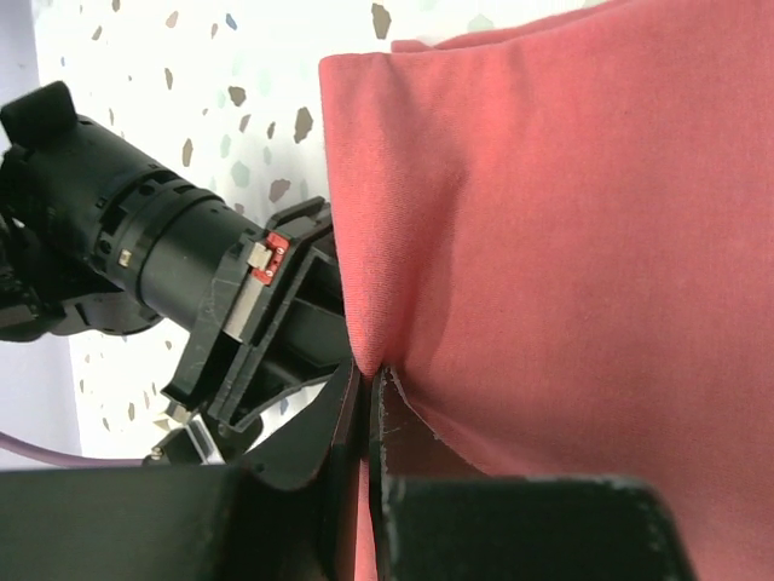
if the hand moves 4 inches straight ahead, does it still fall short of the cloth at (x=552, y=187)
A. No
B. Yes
A. No
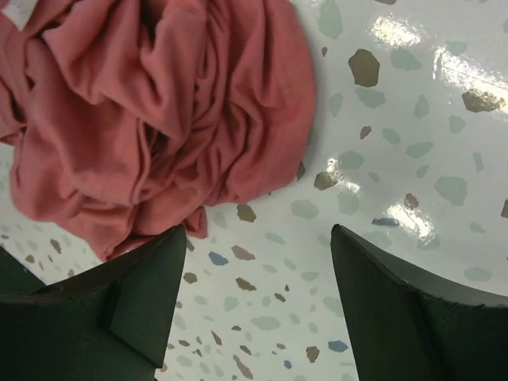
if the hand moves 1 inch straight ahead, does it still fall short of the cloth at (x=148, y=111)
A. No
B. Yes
B. Yes
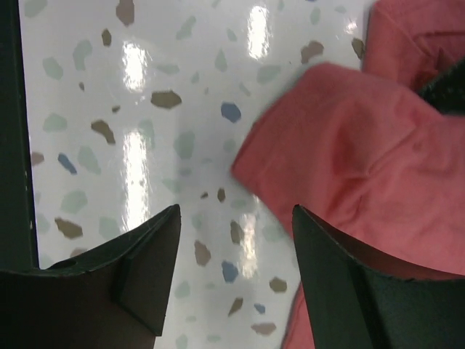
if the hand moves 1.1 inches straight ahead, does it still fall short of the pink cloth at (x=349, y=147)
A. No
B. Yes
B. Yes
